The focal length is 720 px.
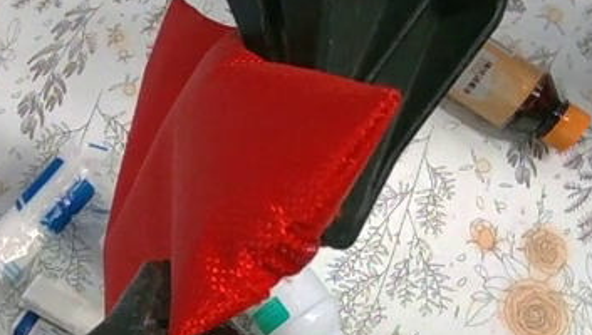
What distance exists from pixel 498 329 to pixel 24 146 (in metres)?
0.32

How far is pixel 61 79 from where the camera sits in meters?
0.47

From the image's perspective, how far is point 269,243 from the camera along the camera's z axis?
0.10 metres

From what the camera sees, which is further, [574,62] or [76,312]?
[574,62]

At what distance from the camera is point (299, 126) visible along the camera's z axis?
0.11m

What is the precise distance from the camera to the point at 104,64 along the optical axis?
0.47m

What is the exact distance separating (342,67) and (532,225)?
33.5cm

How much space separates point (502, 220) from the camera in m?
0.48

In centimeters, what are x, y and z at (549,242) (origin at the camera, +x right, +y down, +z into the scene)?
(15.6, 4.8, 48.2)

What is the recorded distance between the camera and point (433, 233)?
1.545 feet

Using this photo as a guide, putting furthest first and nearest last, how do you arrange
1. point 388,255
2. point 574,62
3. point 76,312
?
1. point 574,62
2. point 388,255
3. point 76,312

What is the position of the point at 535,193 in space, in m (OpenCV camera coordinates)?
(0.151, 0.017, 0.493)

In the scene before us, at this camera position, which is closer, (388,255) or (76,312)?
(76,312)

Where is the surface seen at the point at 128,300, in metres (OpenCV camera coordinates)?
(-0.028, 0.022, 0.116)

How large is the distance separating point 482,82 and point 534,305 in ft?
0.46

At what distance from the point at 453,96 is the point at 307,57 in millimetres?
330

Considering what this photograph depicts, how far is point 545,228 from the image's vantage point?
0.48 m

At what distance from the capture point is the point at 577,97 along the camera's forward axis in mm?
526

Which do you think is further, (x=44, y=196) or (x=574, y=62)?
(x=574, y=62)

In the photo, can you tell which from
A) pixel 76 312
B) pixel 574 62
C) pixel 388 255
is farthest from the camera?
pixel 574 62

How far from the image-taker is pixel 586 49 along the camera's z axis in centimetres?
54.2

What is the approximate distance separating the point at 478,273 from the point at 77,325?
246 mm

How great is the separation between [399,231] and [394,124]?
0.27m
